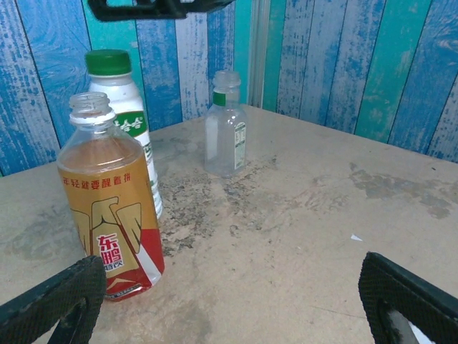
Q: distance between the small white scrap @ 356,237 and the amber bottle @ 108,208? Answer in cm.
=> 28.7
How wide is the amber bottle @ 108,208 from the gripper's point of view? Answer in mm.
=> 62
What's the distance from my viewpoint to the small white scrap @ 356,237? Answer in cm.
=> 34.5
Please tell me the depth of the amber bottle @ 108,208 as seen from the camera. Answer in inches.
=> 8.3
